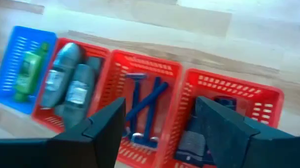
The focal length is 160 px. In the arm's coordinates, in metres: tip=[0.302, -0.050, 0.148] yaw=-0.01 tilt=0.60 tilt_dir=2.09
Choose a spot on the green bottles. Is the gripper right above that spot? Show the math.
Green bottles: pixel (28, 69)
Where the gripper would land: (186, 104)
Offset right in the image ≈ -0.291 m
Offset up in the image ≈ 0.066 m
Image right, in the arm's axes = (cos(yaw), sin(yaw)) = (cos(-0.01), sin(-0.01)) = (1.000, -0.010)
Image up, in the arm's axes = (-sin(yaw), cos(yaw)) = (0.010, 1.000)
Move = offset right × image right + offset up × image up = -0.291 × (1.000, -0.010) + 0.066 × (0.010, 1.000) = (-0.290, 0.069) m
New position = tip + move = (0.302, -0.050) + (-0.290, 0.069) = (0.012, 0.019) m
Distance to move = √((-0.290)² + 0.069²) = 0.298 m
Lined up (within 0.02 m)? 0.298 ≥ 0.02, so no
